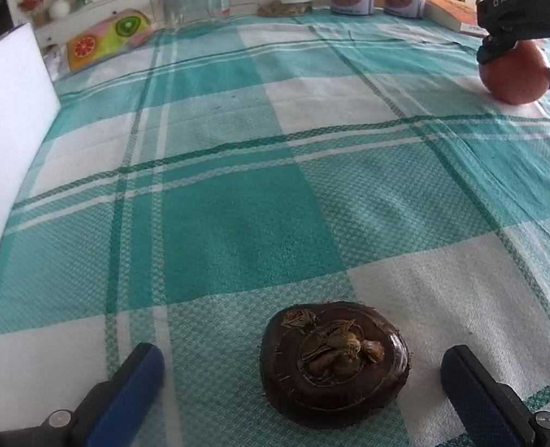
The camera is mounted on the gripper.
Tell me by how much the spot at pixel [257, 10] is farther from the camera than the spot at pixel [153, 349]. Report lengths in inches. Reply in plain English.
Just about 12.1 in.
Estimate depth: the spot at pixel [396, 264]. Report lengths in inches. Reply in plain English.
5.1 in or so.
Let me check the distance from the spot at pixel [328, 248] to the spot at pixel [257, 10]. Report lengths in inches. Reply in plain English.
~16.6 in
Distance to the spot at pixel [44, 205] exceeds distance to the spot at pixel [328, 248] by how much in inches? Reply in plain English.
by 1.4 in
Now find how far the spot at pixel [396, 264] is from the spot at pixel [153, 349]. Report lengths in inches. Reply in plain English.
I'd say 3.9 in.
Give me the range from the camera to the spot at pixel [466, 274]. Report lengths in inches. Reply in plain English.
4.8 in, roughly.
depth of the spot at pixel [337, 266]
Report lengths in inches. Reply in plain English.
Roughly 5.2 in from the viewpoint.
